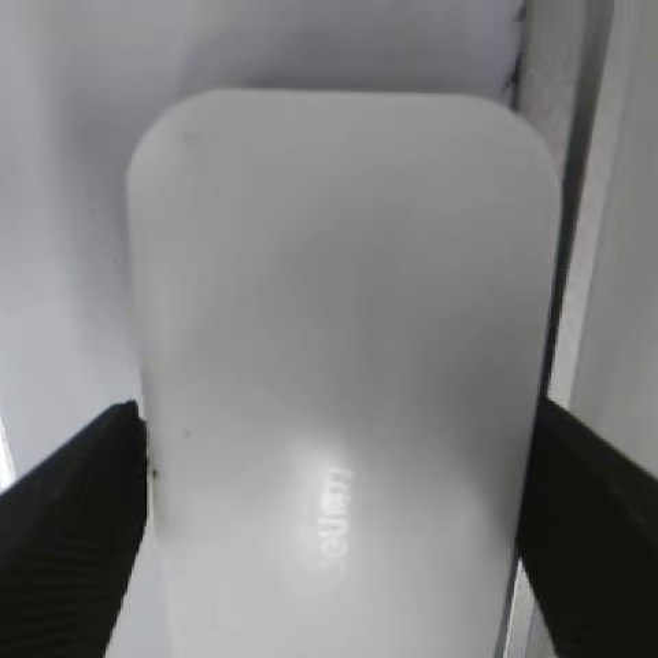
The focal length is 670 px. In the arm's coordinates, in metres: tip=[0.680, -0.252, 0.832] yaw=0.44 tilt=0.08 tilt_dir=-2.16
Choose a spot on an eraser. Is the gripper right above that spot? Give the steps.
Eraser: at (337, 427)
Where the gripper would land: (325, 445)
Offset right in the image ≈ 0.002 m
Offset up in the image ≈ 0.013 m
Image right, in the arm's axes = (cos(yaw), sin(yaw)) = (cos(0.44), sin(0.44)) = (0.905, 0.426)
Image up, in the arm's axes = (-sin(yaw), cos(yaw)) = (-0.426, 0.905)
Move = offset right × image right + offset up × image up = 0.002 × (0.905, 0.426) + 0.013 × (-0.426, 0.905) = (-0.004, 0.013) m
New position = tip + move = (0.680, -0.252) + (-0.004, 0.013) = (0.676, -0.239) m
Distance to move = √((-0.004)² + 0.013²) = 0.014 m
Lined up (within 0.02 m)? 0.014 < 0.02, so yes
